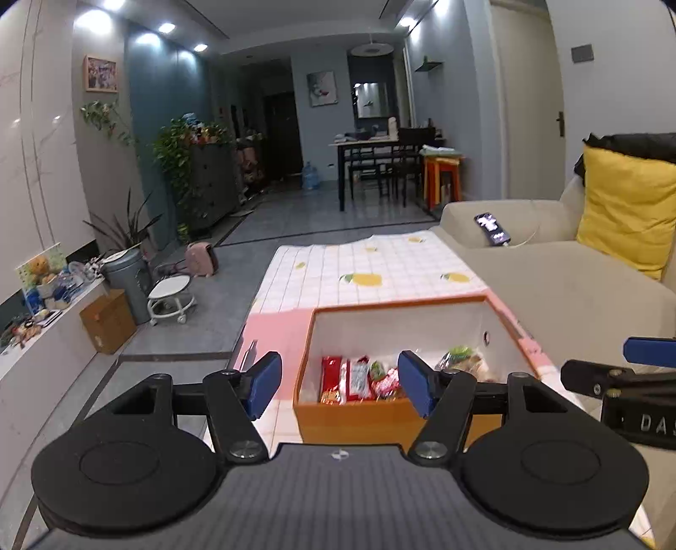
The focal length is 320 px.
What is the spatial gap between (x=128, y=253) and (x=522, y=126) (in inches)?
120.62

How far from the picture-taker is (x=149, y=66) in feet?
6.717

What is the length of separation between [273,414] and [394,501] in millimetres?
451

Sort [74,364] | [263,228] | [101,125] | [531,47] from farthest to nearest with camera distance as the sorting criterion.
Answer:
[263,228], [531,47], [101,125], [74,364]

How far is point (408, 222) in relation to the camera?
9.147 ft

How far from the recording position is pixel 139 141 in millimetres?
2086

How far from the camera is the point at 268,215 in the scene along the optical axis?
355.4 centimetres

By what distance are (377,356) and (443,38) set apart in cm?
326.1

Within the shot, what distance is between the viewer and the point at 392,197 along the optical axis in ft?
12.335

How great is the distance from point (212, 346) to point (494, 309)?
3.972 feet

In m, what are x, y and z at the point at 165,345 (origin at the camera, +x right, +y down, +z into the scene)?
(-0.837, 0.303, 1.335)

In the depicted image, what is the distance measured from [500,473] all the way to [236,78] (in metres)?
5.882

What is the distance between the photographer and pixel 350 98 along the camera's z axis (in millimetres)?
4444

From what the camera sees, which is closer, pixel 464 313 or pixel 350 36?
pixel 464 313

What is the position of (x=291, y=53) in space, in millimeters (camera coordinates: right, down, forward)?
(-770, -3634, 4010)

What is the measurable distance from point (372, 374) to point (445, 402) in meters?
0.423

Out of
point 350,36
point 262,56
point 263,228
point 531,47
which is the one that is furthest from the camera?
point 262,56

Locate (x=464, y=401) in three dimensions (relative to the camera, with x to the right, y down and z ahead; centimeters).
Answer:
(3.5, 3.3, 8.0)

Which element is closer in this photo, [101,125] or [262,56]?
[101,125]

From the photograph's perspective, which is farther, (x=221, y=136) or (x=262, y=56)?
(x=262, y=56)

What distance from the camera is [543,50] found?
1.765m

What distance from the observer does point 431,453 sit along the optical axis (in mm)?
59

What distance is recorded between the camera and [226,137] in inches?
141.82
